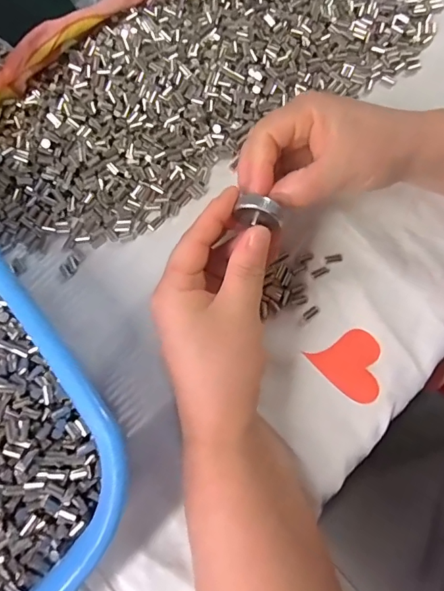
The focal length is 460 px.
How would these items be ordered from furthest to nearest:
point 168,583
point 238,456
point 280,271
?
point 280,271 > point 168,583 > point 238,456

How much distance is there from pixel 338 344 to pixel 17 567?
218 millimetres

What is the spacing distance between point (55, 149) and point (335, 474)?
0.965 feet

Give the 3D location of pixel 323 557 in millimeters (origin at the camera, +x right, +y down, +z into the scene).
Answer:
(54, 134, 266)

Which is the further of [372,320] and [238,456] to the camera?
[372,320]

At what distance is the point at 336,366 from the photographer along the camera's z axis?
30.3cm

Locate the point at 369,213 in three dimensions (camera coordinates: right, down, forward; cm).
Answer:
(10.7, -6.1, 32.3)

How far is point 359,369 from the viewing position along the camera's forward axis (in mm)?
302

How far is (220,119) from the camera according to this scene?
33.9cm

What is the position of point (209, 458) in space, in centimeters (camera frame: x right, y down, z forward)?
(-0.6, 7.8, 24.1)

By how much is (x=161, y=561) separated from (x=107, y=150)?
10.64 inches

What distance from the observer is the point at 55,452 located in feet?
0.910

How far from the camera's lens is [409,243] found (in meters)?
0.319

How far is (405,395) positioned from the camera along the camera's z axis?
0.301 metres

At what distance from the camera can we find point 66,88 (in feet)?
1.108

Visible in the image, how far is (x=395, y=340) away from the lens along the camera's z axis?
1.001ft

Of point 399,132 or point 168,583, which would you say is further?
point 168,583

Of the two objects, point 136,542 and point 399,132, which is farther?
point 136,542

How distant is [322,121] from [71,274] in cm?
20.3

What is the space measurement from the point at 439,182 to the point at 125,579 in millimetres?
298

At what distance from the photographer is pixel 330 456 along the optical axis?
297mm

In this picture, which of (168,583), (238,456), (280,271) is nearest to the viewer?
(238,456)

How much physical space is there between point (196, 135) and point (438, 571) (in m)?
0.389
